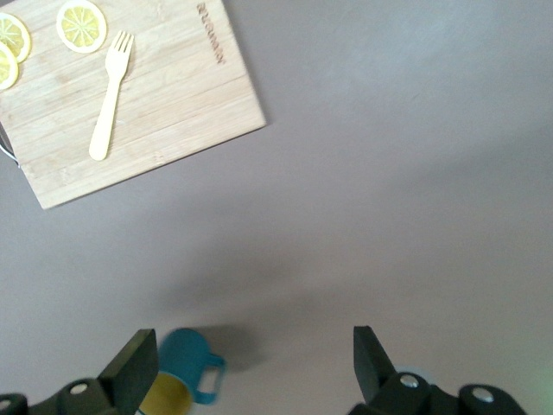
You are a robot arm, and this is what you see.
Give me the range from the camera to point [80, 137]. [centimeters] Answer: 42.1 centimeters.
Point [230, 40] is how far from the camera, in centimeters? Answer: 38.7 centimeters, roughly.
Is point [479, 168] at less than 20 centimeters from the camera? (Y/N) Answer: N
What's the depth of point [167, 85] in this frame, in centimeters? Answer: 40.2 centimeters or so.
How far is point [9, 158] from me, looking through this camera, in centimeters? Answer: Looks like 44.7 centimeters.
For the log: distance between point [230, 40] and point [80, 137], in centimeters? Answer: Best guess: 22.4 centimeters.
